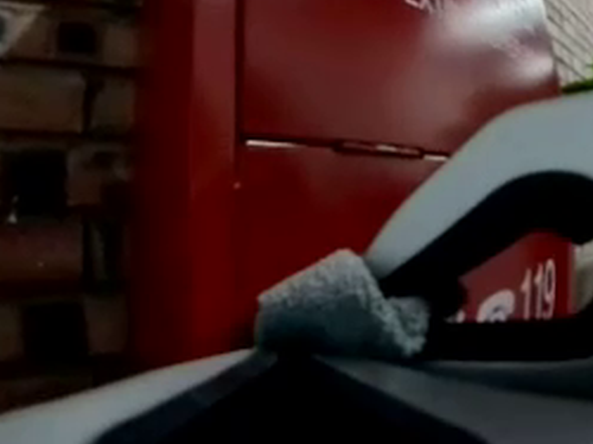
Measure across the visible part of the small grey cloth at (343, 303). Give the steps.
True span ≈ 4.7 cm
Opposite edges: (259, 296), (427, 310)
Span in pixels = √((427 - 259)² + (310 - 296)²) = 169 px
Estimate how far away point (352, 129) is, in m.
0.136
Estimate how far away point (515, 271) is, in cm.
19.7
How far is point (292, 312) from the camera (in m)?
0.091
